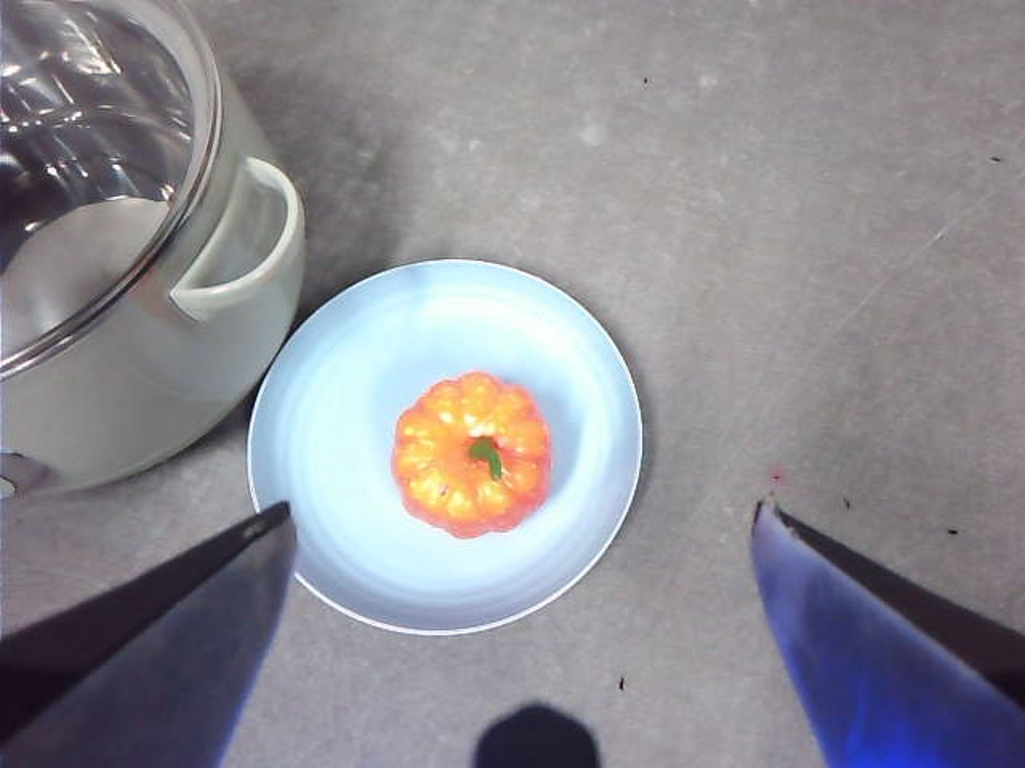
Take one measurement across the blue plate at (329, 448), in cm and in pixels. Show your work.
Real size ≈ 19.8 cm
Opposite edges: (354, 285), (541, 606)
Apparent size = √((541 - 354)² + (606 - 285)²) = 371 px
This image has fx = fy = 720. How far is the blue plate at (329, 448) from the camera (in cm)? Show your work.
Depth = focal length × real size / apparent size = 720 × 19.8 / 371 = 38.4 cm
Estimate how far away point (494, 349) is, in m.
0.409
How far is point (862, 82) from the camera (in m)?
0.480
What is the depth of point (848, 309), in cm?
41.9
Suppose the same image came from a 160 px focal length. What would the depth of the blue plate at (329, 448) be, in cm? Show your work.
Depth = focal length × real size / apparent size = 160 × 19.8 / 371 = 8.5 cm
